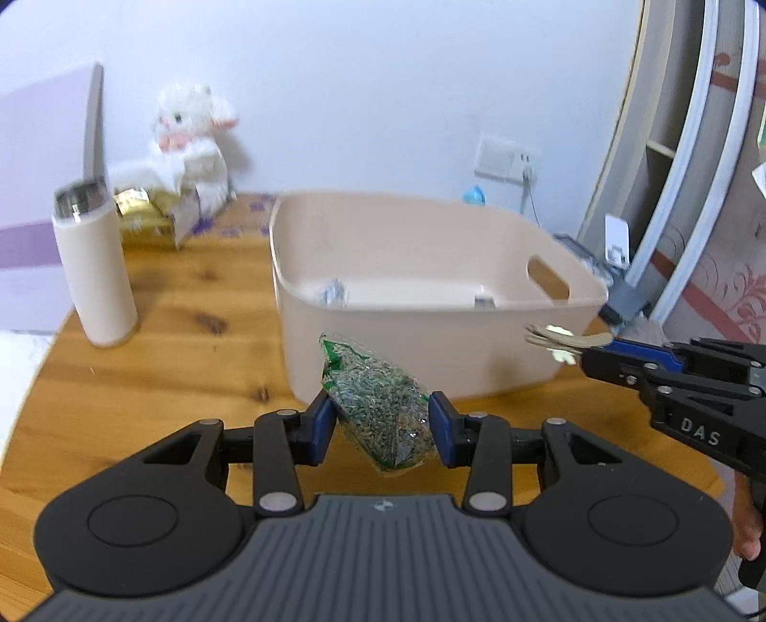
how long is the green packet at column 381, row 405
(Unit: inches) Approx. 2.7 in
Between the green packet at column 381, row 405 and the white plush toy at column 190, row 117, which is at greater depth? The white plush toy
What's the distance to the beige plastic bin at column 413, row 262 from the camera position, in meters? Approx. 0.429 m
